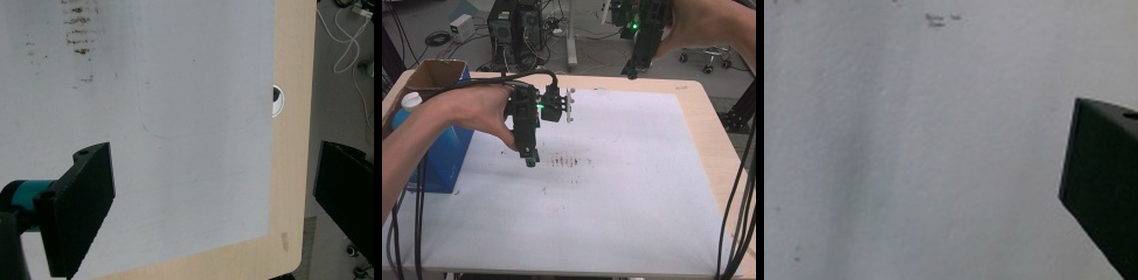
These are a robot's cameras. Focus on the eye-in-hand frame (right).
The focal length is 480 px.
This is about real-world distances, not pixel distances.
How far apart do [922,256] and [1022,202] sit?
60 millimetres

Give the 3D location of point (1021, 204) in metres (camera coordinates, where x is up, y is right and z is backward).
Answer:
(-0.033, 0.034, -0.260)

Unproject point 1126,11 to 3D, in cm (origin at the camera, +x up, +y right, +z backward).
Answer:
(5.9, 7.8, -23.6)

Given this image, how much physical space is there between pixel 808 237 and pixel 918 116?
8.8 centimetres

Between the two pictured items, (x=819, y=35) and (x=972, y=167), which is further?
(x=972, y=167)

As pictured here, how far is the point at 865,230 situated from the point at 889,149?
0.155ft

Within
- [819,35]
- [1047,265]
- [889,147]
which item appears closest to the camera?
[819,35]

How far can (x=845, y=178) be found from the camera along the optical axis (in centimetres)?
24.0

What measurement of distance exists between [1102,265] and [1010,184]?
7.0 cm

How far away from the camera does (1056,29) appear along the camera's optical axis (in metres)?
0.233

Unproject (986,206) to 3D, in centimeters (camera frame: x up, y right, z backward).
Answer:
(-3.4, 1.6, -25.7)

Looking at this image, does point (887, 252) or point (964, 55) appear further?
point (887, 252)

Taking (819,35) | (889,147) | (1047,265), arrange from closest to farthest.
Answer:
(819,35)
(889,147)
(1047,265)

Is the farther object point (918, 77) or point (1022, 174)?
point (1022, 174)

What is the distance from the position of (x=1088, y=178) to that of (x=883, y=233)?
162mm

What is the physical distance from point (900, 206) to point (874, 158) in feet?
0.098

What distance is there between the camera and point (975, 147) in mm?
246

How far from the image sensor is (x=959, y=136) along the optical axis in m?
0.243

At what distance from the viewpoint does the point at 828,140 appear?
232 millimetres

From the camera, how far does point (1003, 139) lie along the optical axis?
0.809ft

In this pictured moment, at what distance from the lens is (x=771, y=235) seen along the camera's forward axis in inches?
9.60

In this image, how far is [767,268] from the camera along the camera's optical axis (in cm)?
25.0

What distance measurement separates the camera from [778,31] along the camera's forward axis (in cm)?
21.2
